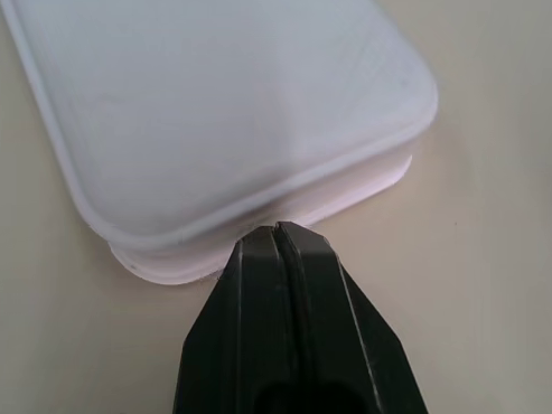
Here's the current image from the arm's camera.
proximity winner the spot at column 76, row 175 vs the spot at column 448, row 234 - The spot at column 76, row 175.
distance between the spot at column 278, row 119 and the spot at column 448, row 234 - 5cm.
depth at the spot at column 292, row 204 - 10cm.
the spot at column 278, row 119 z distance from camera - 10cm.
